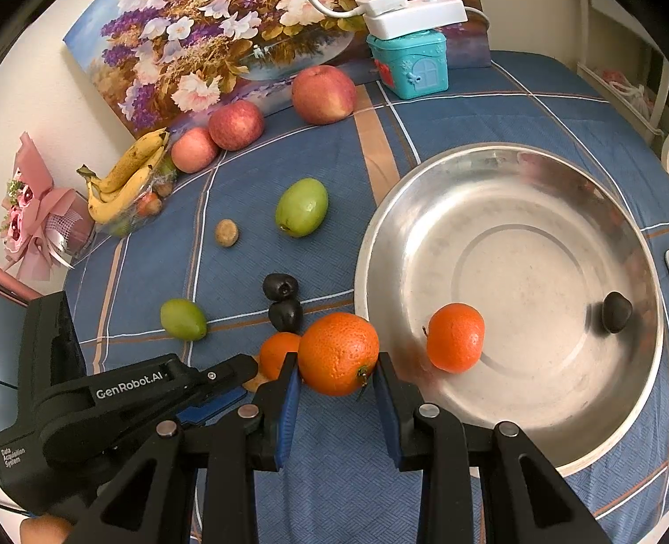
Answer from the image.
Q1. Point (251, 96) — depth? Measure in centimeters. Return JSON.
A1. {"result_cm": 32}

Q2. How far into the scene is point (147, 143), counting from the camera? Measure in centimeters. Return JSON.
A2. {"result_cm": 28}

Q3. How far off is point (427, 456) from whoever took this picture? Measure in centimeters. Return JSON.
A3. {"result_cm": 6}

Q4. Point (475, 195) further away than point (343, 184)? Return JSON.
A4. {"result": false}

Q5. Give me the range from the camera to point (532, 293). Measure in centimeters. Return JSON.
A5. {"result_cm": 15}

